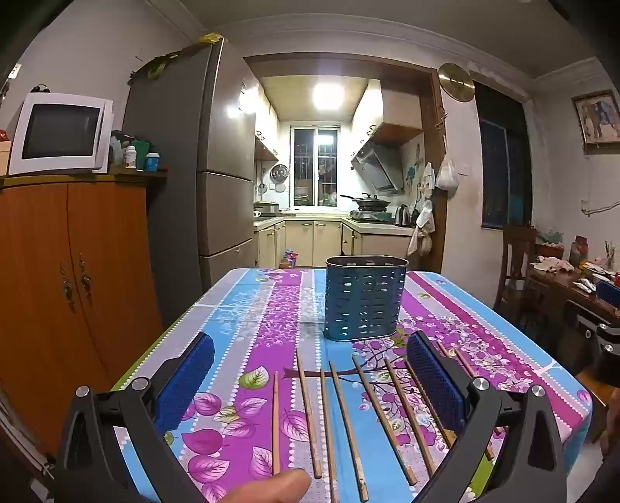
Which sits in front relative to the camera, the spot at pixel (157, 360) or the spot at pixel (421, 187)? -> The spot at pixel (157, 360).
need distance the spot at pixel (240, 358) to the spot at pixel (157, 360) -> 14.7 cm.
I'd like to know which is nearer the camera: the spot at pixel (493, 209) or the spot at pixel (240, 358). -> The spot at pixel (240, 358).
